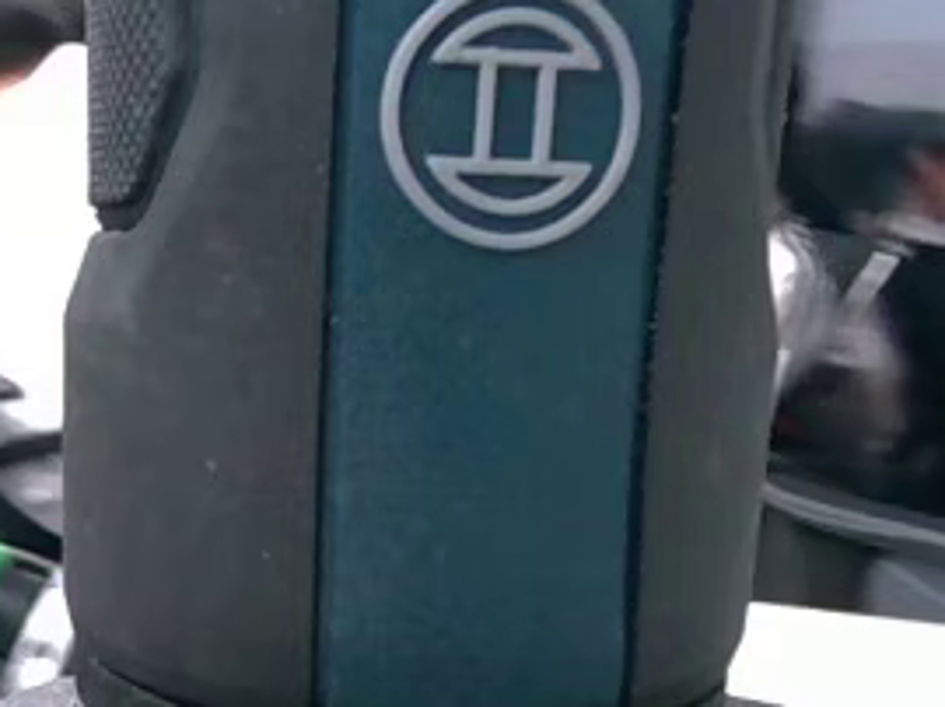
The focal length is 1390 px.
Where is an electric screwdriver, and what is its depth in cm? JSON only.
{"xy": [421, 320], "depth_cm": 6.5}
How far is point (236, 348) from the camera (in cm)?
6.7
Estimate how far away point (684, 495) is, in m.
0.07
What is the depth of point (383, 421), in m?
0.07
